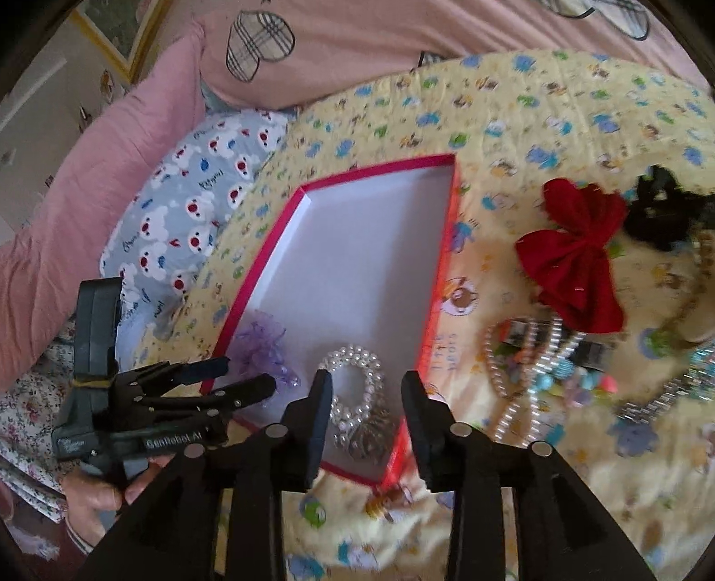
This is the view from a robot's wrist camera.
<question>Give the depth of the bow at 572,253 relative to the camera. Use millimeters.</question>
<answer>approx. 140 millimeters</answer>
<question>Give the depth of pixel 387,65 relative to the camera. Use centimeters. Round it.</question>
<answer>approx. 37 centimeters</answer>
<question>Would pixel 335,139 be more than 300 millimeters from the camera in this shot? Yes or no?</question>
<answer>yes</answer>
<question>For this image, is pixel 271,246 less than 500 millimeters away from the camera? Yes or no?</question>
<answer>yes</answer>
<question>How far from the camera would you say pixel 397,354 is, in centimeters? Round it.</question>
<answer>approx. 19 centimeters</answer>
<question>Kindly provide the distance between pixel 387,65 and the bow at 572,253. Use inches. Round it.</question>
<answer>approx. 17 inches</answer>
